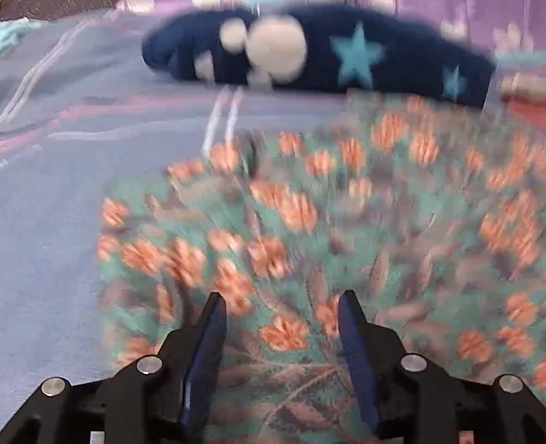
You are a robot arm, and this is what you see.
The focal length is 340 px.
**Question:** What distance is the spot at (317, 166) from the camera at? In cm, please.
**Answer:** 19.0 cm.

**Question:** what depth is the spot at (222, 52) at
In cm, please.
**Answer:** 30.6 cm.

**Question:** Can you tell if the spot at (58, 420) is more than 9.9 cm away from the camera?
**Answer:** No.

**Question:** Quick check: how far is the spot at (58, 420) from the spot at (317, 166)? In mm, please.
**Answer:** 173 mm.

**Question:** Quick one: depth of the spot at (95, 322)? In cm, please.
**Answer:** 12.9 cm.

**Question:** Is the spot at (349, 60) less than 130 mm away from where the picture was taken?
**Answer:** No.

